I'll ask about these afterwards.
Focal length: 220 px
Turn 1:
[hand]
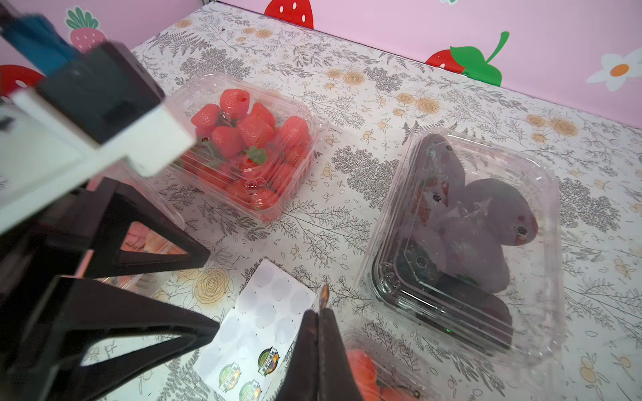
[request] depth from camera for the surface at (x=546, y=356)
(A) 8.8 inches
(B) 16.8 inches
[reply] A
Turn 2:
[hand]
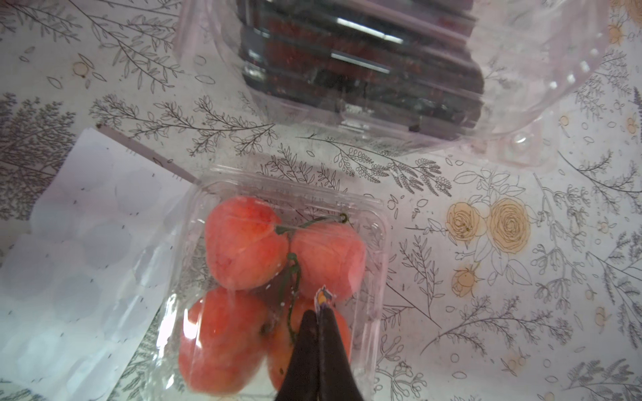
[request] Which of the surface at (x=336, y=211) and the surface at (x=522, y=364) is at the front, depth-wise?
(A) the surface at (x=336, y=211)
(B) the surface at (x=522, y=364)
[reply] A
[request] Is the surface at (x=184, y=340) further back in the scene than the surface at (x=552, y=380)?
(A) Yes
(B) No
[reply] B
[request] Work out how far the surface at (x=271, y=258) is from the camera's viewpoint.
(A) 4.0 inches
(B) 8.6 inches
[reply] A
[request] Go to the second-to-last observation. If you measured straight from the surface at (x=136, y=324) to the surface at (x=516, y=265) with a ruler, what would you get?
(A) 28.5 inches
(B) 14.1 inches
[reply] B
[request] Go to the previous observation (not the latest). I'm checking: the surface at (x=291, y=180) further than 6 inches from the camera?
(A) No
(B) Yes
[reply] B
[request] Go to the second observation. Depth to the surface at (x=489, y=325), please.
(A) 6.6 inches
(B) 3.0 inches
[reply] A
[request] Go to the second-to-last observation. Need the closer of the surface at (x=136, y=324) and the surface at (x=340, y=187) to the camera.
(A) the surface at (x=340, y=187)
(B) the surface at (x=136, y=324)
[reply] B
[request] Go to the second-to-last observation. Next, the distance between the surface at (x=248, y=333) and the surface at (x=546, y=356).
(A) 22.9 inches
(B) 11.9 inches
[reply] B
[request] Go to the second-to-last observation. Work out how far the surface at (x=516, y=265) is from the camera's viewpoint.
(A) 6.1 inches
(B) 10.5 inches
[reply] B
